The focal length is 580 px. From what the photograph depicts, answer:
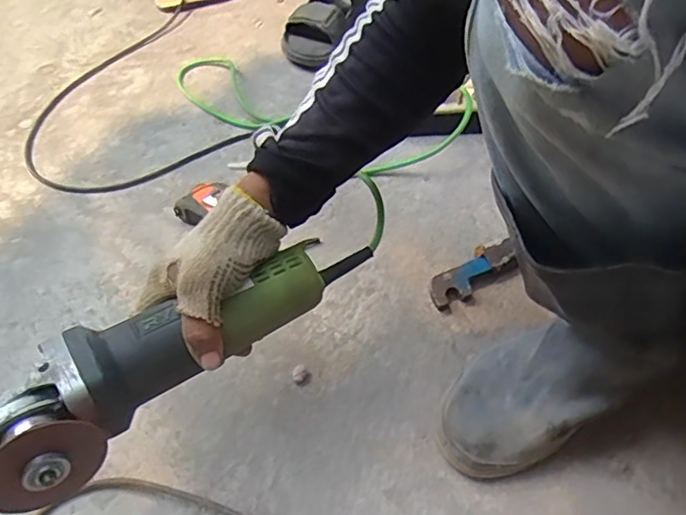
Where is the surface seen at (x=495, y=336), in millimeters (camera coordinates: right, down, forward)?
(157, 81, 596)

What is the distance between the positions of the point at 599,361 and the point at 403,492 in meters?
0.199

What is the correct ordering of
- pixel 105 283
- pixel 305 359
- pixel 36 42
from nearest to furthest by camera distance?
1. pixel 305 359
2. pixel 105 283
3. pixel 36 42

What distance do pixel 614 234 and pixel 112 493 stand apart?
46.1 cm

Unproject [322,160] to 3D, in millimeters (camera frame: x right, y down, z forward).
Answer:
(-16, -74, 441)

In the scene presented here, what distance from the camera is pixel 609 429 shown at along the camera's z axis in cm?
51.6

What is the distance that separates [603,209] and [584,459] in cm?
30.6

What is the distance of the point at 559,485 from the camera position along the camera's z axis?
496 mm

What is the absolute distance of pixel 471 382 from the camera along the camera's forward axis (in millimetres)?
527

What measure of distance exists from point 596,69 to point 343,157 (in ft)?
0.836

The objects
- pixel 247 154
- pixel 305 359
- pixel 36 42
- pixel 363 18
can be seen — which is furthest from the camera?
pixel 36 42

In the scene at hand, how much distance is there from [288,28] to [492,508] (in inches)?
31.52

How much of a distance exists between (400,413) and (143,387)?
9.64 inches

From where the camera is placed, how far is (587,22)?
19.6 cm

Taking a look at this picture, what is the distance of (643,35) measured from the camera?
19.4 centimetres

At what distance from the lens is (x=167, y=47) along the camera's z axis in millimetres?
993

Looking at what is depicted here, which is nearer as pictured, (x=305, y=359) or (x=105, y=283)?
(x=305, y=359)

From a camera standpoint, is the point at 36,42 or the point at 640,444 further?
the point at 36,42

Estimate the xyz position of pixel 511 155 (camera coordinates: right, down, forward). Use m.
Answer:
(0.084, -0.051, 0.291)

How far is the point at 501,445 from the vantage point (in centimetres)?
48.5

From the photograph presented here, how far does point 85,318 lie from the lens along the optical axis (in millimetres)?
638

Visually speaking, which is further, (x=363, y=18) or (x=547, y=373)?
(x=547, y=373)

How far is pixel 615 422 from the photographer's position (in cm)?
51.7
